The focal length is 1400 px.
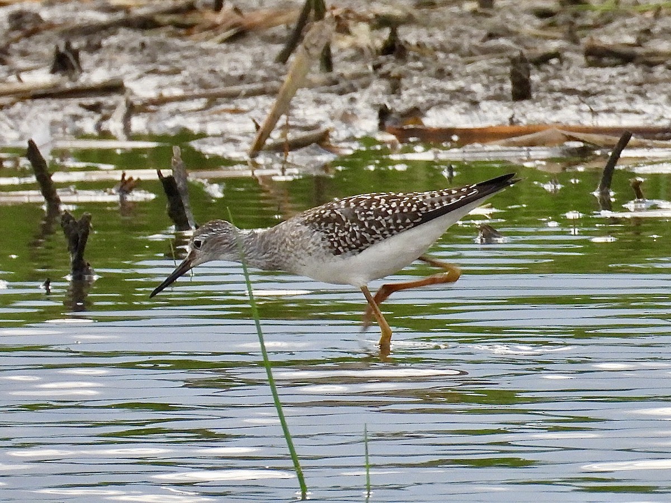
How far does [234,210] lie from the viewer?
11586 mm

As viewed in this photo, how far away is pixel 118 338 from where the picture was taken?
7.61m

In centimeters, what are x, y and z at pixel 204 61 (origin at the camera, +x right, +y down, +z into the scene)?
(-175, -255, 1877)

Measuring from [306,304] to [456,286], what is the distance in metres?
0.97

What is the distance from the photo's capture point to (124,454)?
5.60 m

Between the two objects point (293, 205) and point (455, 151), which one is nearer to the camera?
point (293, 205)

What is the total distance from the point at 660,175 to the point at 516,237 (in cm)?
283

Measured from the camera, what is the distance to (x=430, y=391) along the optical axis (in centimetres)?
653

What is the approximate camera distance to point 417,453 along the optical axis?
218 inches

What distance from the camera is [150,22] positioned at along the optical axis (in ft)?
65.4

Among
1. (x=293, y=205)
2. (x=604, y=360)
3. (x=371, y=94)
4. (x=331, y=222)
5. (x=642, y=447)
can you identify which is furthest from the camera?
(x=371, y=94)

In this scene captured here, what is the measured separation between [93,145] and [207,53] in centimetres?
433

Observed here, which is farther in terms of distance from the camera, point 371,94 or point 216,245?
point 371,94

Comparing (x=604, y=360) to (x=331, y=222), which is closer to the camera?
(x=604, y=360)

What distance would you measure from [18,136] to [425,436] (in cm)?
1136

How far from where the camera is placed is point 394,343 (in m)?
7.62

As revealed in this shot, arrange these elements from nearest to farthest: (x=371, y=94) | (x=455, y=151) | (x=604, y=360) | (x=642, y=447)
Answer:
1. (x=642, y=447)
2. (x=604, y=360)
3. (x=455, y=151)
4. (x=371, y=94)

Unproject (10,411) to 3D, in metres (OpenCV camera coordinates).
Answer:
(-1.45, 0.72, 6.26)

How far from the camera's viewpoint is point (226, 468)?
5391mm

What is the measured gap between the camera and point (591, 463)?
5332 millimetres

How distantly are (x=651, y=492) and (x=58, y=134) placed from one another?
12435 millimetres

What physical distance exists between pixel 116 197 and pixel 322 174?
81.9 inches

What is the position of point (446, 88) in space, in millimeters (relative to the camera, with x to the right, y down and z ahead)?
(1339, -1967, 16922)
